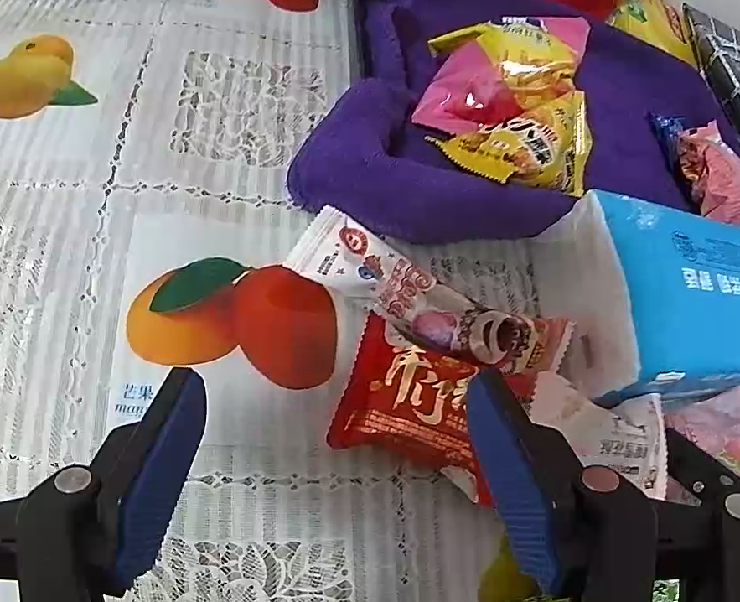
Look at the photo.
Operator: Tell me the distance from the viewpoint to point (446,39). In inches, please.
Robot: 10.2 inches
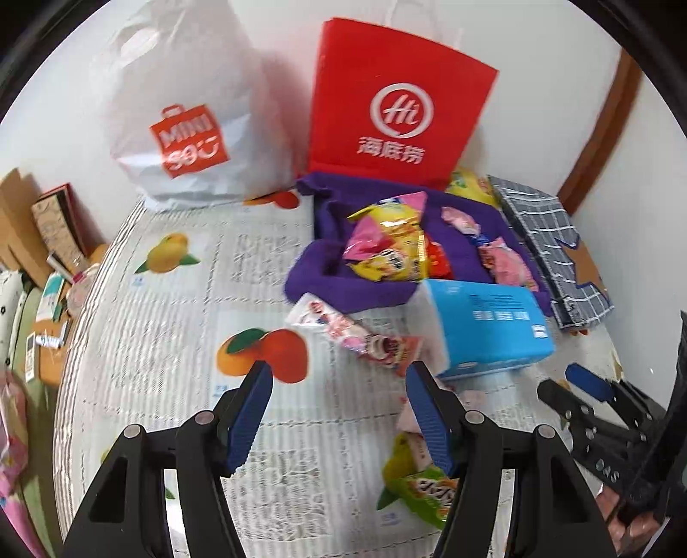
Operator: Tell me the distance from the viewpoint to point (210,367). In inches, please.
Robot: 8.0 inches
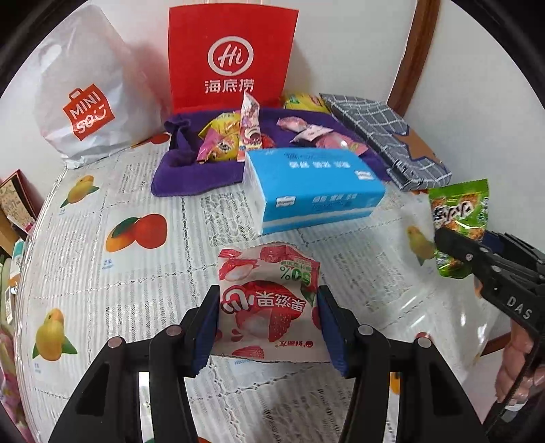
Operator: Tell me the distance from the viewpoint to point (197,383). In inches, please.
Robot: 5.0 inches
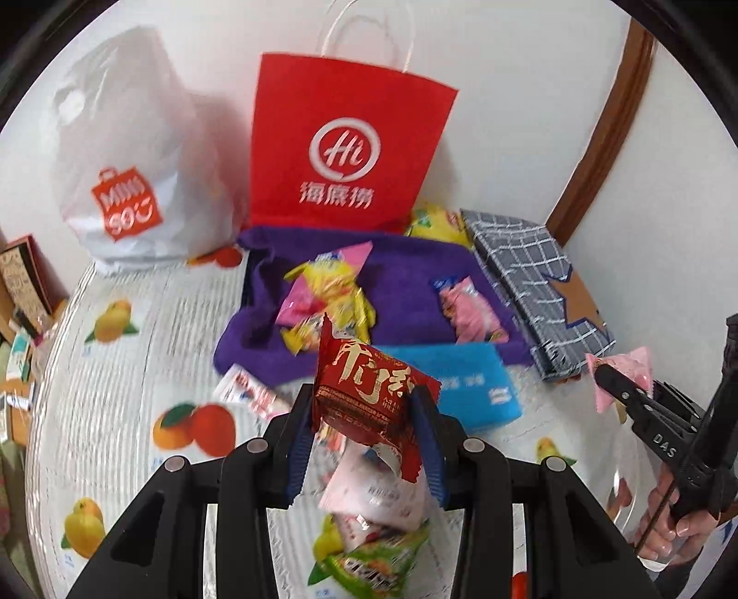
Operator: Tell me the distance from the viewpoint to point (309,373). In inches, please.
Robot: 10.0 inches
